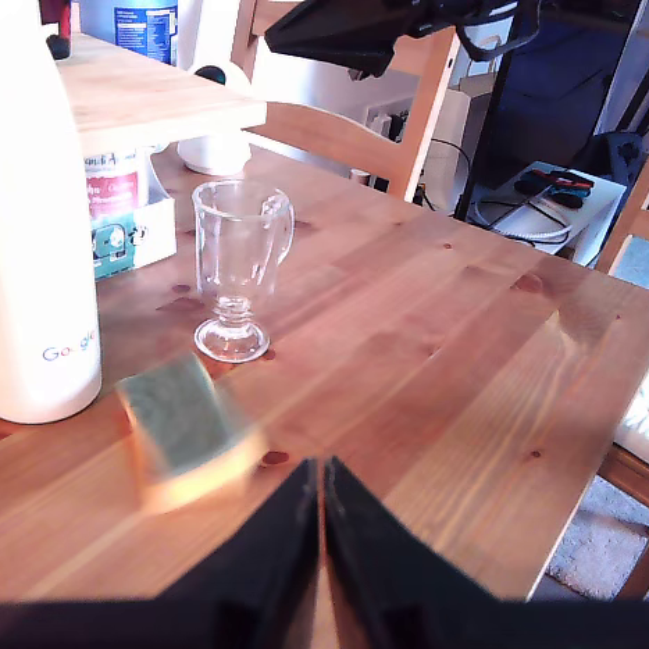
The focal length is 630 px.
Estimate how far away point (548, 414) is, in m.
0.45
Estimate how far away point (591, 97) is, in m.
1.94
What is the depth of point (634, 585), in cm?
81.1
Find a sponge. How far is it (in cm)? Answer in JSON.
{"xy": [182, 417], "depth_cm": 36.4}
